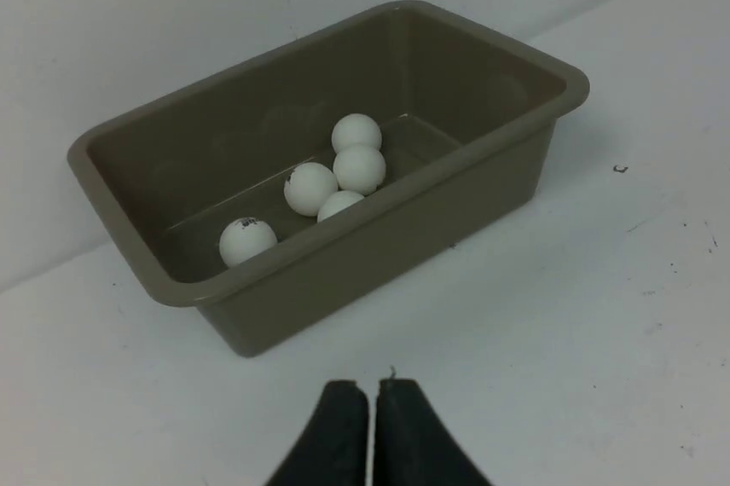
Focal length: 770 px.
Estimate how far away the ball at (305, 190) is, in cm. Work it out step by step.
True span ≈ 3.9 cm
Edges: (292, 207), (325, 167)
Span in the image = sqrt((325 - 292)^2 + (207 - 167)^2) = 52 px
Depth = focal length * true span / span in the image = 770 * 3.9 / 52 = 57.8 cm
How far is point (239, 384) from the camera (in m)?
0.468
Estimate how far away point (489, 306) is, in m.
0.480
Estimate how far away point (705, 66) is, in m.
0.644
